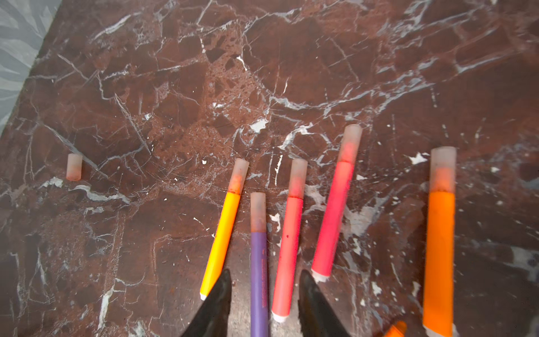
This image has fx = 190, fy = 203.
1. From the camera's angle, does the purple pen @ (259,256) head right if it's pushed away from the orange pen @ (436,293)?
No
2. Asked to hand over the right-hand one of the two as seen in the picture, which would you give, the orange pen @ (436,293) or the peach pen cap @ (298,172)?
The orange pen
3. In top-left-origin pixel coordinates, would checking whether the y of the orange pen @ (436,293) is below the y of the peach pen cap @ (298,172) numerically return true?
No
